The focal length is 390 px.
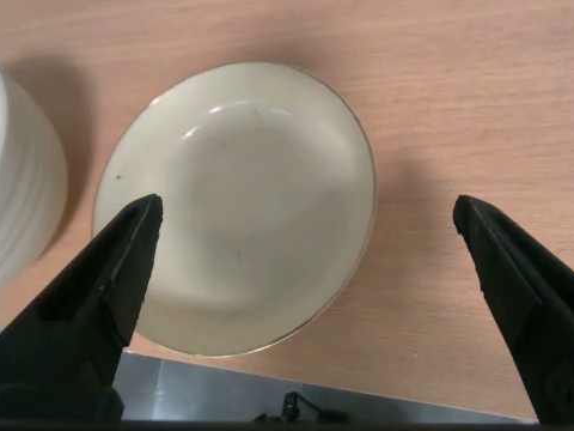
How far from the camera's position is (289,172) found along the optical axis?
21.5 cm

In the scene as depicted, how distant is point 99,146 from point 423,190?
0.206 metres

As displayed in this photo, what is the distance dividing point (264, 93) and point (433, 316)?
0.469 feet

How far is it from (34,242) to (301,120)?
0.513 feet

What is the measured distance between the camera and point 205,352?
0.579 feet

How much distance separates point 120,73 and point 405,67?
19.5 cm

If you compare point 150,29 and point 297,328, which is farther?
point 150,29

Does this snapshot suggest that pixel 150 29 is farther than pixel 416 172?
Yes

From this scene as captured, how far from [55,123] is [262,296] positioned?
20.5cm

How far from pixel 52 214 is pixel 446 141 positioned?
21.1 cm

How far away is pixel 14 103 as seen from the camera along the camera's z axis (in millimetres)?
183

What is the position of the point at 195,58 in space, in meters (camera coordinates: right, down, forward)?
(-0.061, -0.106, 0.262)

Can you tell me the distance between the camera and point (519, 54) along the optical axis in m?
0.202

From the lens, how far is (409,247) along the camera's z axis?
0.187 metres

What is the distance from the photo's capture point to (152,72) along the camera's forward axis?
0.269m

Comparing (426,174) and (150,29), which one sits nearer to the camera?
(426,174)

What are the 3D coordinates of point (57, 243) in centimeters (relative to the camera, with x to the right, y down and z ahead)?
(-14.4, 1.8, 24.4)

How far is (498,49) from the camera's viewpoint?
206mm

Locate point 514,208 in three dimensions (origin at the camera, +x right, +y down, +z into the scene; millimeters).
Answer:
(104, -3, 179)

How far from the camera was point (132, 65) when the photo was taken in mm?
277

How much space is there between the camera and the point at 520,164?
18.5cm
